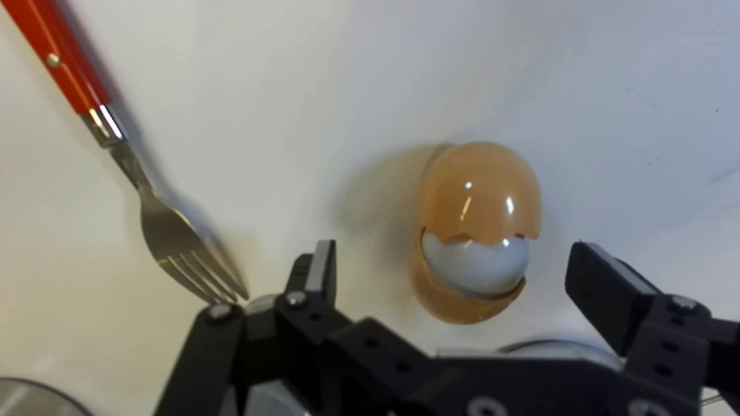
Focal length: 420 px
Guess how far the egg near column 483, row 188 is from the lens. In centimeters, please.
The depth is 14.1 cm.
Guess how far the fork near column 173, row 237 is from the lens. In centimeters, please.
The depth is 18.4 cm.
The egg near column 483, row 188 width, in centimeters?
Around 3.5 cm, I'd say.
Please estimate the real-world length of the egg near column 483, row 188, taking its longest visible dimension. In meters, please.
That's around 0.067 m.
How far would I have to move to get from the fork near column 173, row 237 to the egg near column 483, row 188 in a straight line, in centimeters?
Estimated: 13.1 cm.
